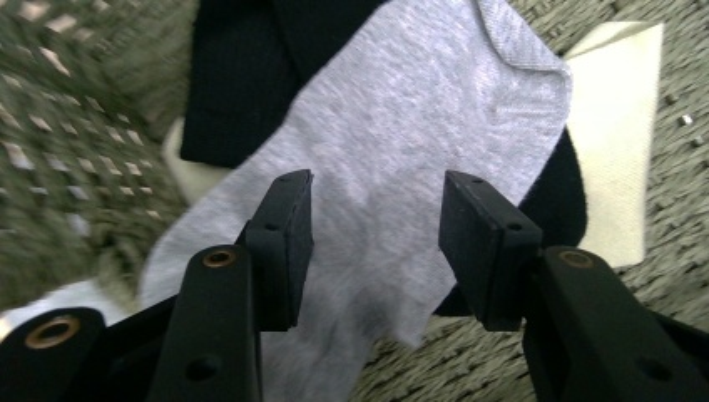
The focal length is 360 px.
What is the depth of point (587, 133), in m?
0.124
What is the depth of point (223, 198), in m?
0.098
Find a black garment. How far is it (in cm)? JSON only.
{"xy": [243, 76], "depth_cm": 12.1}
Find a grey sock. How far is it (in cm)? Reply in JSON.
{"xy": [417, 151], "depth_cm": 11.8}
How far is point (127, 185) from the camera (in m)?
0.115
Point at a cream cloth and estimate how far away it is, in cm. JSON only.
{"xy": [616, 141], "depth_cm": 12.5}
